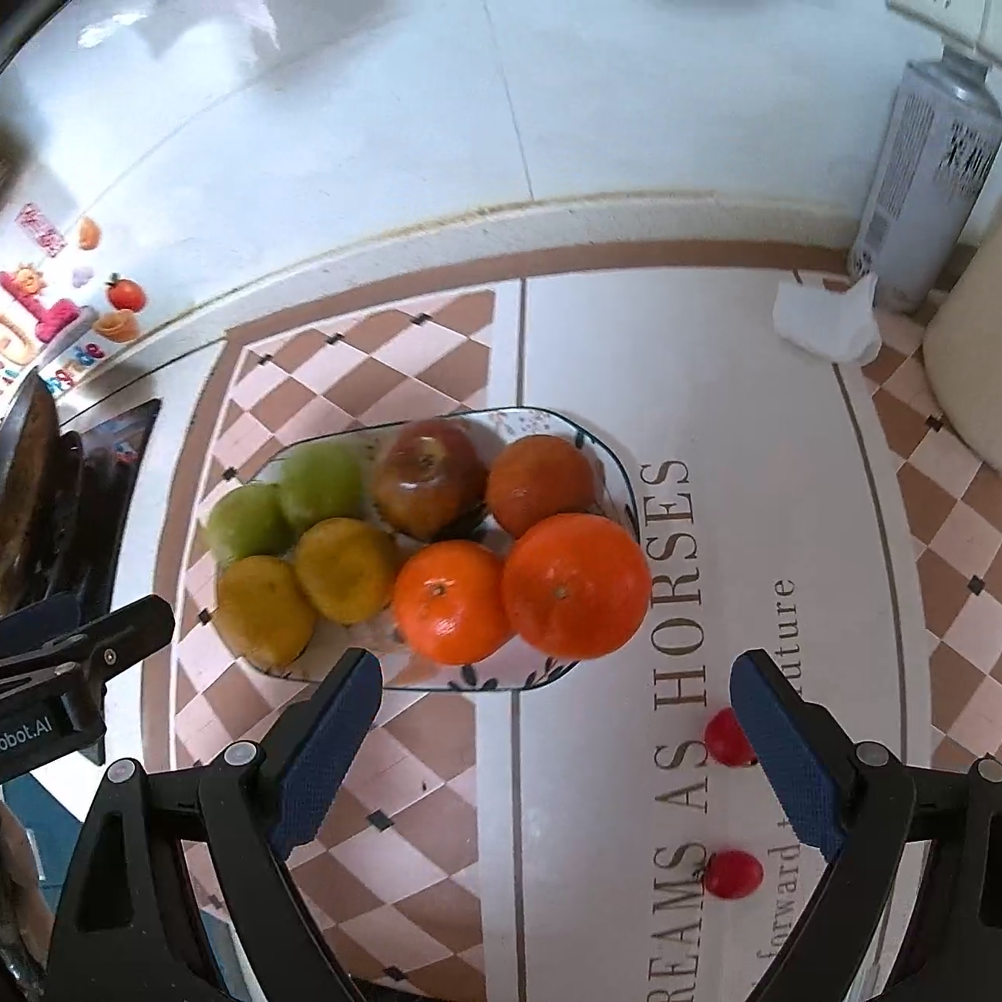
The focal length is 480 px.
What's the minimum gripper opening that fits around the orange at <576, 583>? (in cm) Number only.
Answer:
6.1
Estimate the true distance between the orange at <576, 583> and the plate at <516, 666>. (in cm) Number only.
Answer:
7.2
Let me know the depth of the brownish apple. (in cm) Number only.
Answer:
22.6
